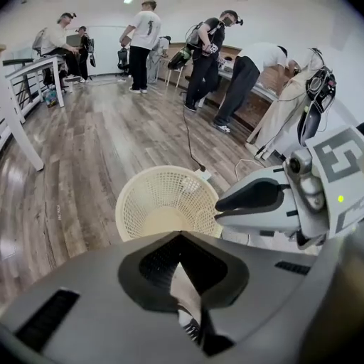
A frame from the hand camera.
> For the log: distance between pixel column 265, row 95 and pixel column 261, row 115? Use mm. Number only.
386
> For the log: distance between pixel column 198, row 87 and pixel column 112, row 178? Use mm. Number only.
1651
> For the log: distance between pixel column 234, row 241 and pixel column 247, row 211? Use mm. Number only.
534
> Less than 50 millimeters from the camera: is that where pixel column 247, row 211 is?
No.
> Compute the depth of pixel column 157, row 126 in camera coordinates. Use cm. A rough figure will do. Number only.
93
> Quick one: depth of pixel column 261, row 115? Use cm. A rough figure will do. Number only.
152
